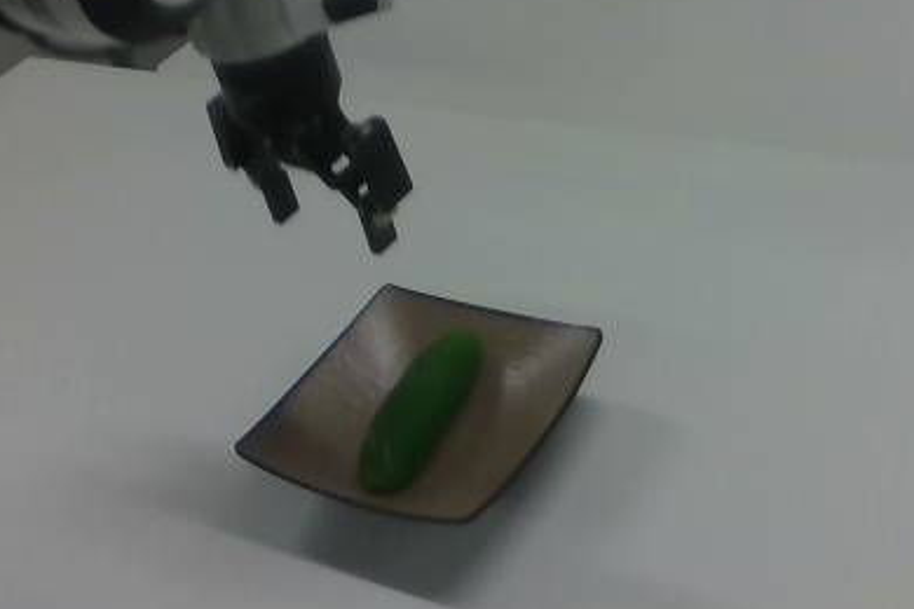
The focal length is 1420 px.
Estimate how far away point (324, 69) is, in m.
0.885
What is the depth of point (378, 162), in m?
0.893
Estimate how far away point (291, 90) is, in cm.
87.1
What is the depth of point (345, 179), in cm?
91.6
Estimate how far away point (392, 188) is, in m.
0.913
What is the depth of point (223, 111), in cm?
95.1
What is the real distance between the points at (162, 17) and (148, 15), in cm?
0.9
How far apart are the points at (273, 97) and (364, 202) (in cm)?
9.5
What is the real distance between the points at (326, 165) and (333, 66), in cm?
6.4
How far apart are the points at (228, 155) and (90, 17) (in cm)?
25.8
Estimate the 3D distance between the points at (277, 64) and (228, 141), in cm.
12.6
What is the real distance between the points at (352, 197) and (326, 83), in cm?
8.0
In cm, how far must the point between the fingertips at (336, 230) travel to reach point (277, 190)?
5.1
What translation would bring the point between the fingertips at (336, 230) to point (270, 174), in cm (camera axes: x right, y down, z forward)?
-4.5, -3.9, 0.1
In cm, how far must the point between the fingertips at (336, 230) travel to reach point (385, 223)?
6.1
